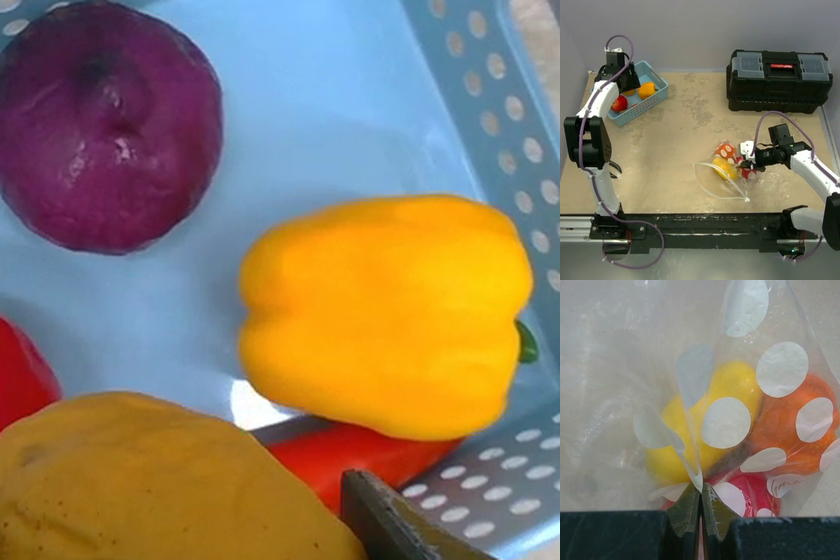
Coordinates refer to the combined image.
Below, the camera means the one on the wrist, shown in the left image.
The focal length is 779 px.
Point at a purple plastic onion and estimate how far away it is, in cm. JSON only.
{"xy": [99, 125], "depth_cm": 21.4}
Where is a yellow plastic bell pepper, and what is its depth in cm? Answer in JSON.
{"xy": [388, 313], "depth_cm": 21.6}
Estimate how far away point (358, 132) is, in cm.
28.2
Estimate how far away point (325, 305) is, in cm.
22.1
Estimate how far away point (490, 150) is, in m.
0.271
